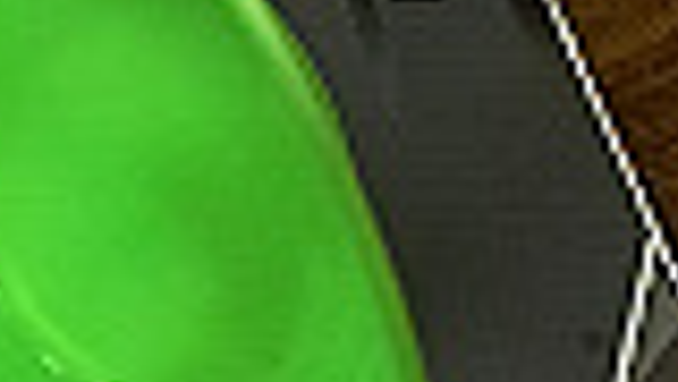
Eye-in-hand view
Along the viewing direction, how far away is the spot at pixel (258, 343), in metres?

0.160

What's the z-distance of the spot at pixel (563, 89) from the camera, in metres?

0.434

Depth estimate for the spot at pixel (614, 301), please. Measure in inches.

16.4

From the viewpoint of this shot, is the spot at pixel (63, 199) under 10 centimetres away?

No.

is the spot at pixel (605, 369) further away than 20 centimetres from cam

Yes.

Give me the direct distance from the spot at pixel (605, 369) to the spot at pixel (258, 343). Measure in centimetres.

32.5

